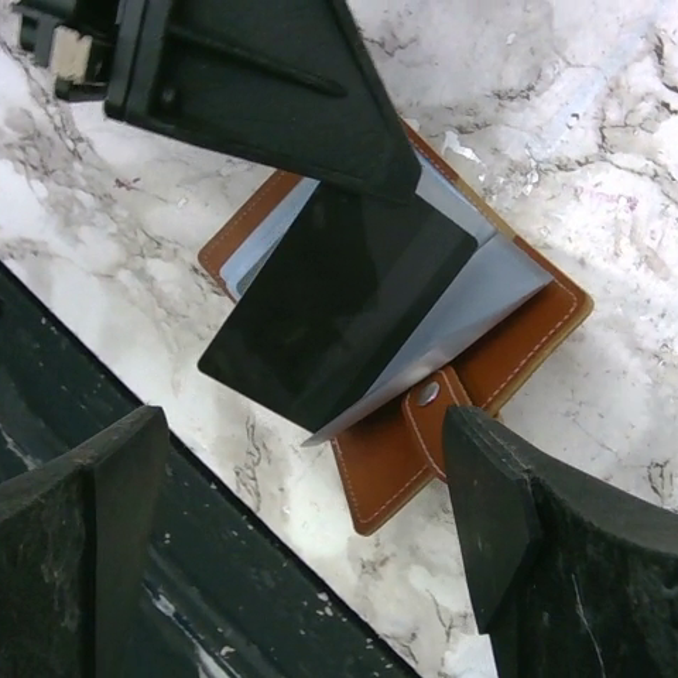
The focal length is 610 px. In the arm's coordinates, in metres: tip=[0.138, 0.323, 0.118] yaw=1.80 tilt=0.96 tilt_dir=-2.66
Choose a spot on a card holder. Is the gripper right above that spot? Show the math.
Card holder: at (389, 448)
Going straight down, the gripper lands at: (366, 404)
Gap right in the image ≈ 0.006 m
Gap up in the image ≈ -0.015 m
Image right, in the arm's axes = (cos(yaw), sin(yaw)) = (cos(1.80), sin(1.80)) = (-0.227, 0.974)
Image up, in the arm's axes = (-sin(yaw), cos(yaw)) = (-0.974, -0.227)
Move = gap right × image right + gap up × image up = 0.006 × (-0.227, 0.974) + (-0.015) × (-0.974, -0.227) = (0.013, 0.009) m
Target = tip + move = (0.138, 0.323) + (0.013, 0.009) = (0.151, 0.332) m
Distance to move = √(0.013² + 0.009²) = 0.016 m
Lined up (within 0.02 m)? 0.016 < 0.02, so yes
